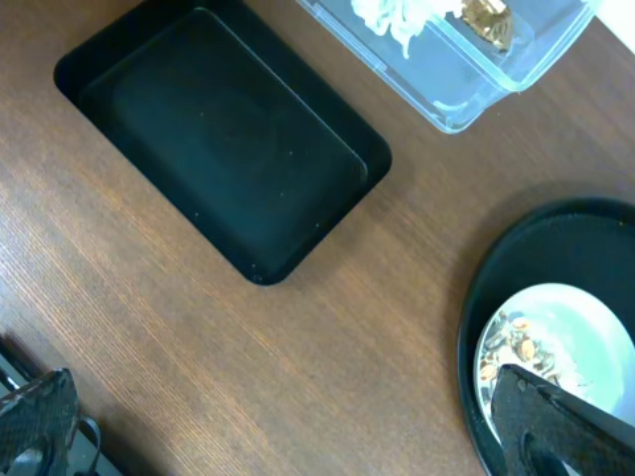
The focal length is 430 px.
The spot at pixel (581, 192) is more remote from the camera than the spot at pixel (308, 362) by 11.8 centimeters.
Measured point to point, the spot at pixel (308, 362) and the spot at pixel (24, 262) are 26.6 centimeters apart.
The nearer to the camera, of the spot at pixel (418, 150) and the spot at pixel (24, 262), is the spot at pixel (24, 262).
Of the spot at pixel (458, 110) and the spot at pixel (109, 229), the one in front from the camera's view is the spot at pixel (109, 229).
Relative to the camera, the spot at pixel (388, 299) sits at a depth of 43.0 centimeters.
